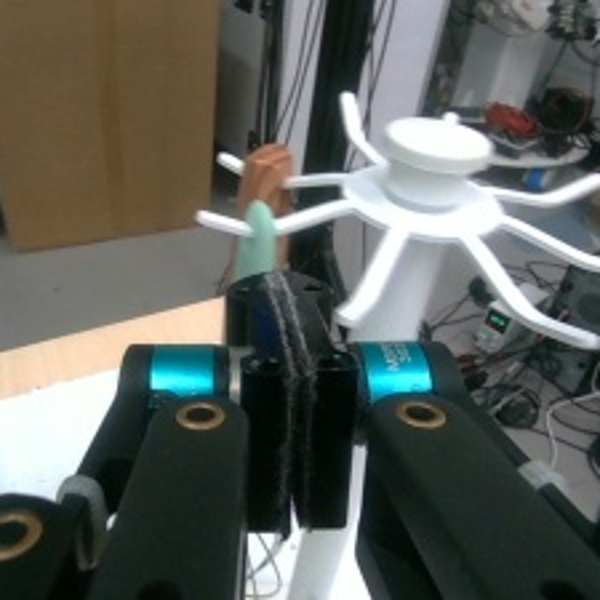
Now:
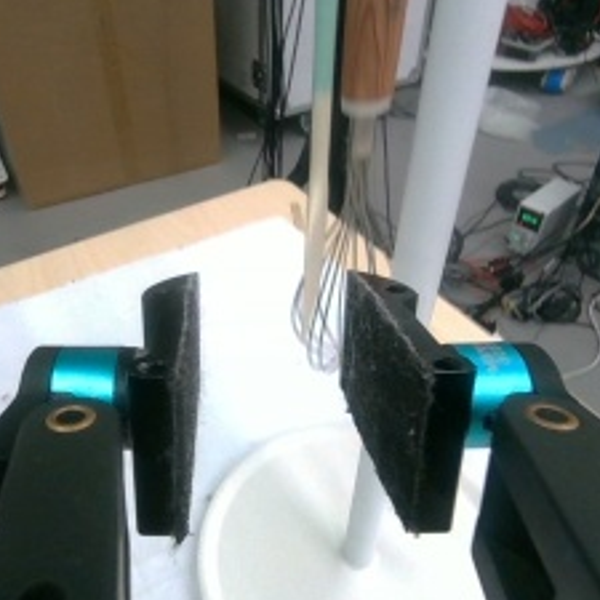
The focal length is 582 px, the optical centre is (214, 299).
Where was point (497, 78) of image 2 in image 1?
[482, 171]
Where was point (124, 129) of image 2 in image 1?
[116, 185]
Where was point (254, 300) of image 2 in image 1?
hidden
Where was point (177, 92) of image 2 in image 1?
[172, 155]
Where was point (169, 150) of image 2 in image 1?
[159, 209]
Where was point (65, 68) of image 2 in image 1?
[65, 123]
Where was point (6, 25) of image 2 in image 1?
[13, 79]
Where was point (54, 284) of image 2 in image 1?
[20, 386]
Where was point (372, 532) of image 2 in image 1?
out of view
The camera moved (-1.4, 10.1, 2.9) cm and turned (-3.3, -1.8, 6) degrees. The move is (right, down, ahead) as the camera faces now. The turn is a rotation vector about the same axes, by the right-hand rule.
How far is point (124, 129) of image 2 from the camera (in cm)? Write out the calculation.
In image 1: (116, 185)
Lens distortion: small
Without the rotation = (116, 185) rotated by (3.3, 1.8, -6) degrees = (120, 161)
Parallax in y = 161 − 129 = 32 px
Pixels from centre = 161 − 299 = -138 px
Depth = (focal length × move down − pixels from centre × move ahead) / parallax = (582 × 10.1 − (-138) × 2.9) / 32 = (5878.2 − (-400.2)) / 32 = 6278.4 / 32 = 196.2 cm
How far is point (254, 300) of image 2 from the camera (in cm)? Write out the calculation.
In image 1: hidden, so can't triangulate
Depth by eye ≈ 59.1 cm
